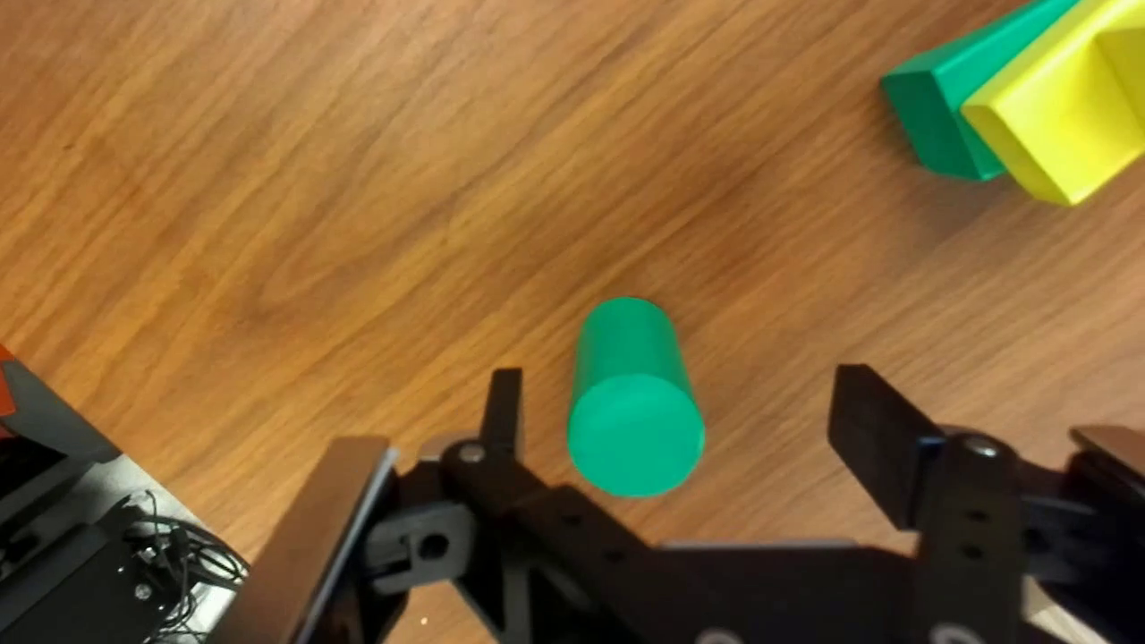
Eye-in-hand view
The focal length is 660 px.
[request] With axes x right, y down, z forward, give the vector in m that goes from the camera to the green cylinder.
[reply] (0.013, 0.019, 0.140)
